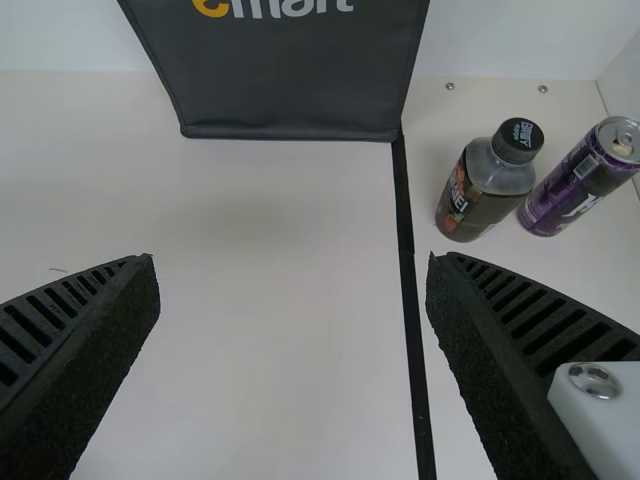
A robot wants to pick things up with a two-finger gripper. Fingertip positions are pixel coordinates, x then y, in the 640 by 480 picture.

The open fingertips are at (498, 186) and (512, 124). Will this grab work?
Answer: Yes

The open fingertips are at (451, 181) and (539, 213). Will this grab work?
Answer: No

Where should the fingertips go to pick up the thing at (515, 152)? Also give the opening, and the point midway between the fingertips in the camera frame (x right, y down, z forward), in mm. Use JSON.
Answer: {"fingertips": [[467, 132], [550, 160]], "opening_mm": 81, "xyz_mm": [180, -90, 376]}

